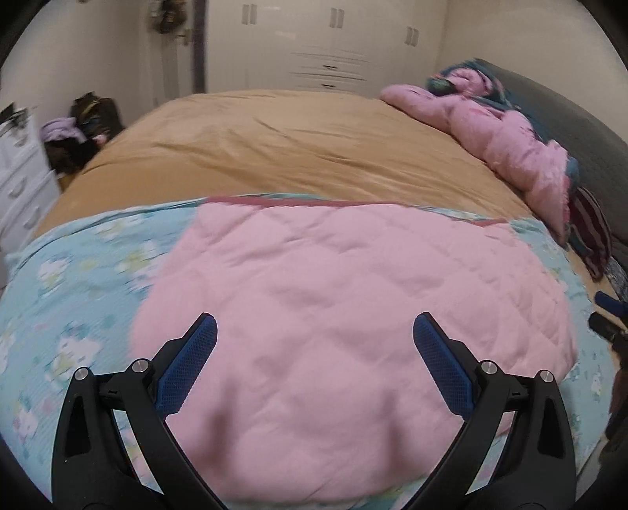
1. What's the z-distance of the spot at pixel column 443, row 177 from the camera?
0.596 metres
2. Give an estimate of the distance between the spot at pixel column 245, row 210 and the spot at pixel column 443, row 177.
0.580 metres
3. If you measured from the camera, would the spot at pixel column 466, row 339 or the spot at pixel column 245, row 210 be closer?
the spot at pixel column 466, row 339
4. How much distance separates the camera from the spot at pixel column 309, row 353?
0.154 metres
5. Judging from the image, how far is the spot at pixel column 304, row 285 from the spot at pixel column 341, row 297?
0.032 metres
